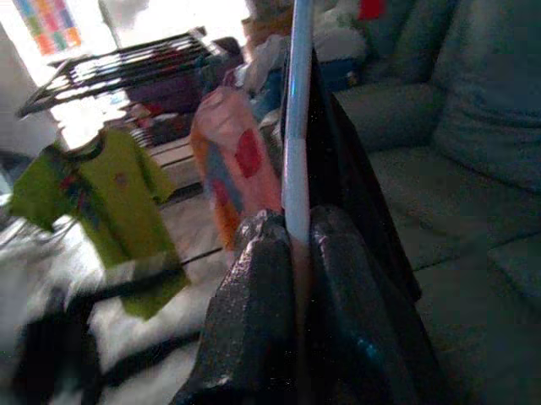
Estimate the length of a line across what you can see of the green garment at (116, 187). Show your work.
True span ≈ 26.2 cm
Edges: (88, 236), (139, 148)
Span in pixels = √((139 − 88)² + (236 − 148)²) = 102 px
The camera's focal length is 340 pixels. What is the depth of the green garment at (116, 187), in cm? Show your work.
Distance = focal length × true span / span in pixels = 340 × 26.2 / 102 = 87.3 cm
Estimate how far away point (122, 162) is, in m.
0.887
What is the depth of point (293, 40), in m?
0.105
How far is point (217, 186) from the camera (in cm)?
80.9
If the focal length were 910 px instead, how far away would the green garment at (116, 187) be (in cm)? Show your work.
Distance = focal length × true span / span in pixels = 910 × 26.2 / 102 = 233.7 cm
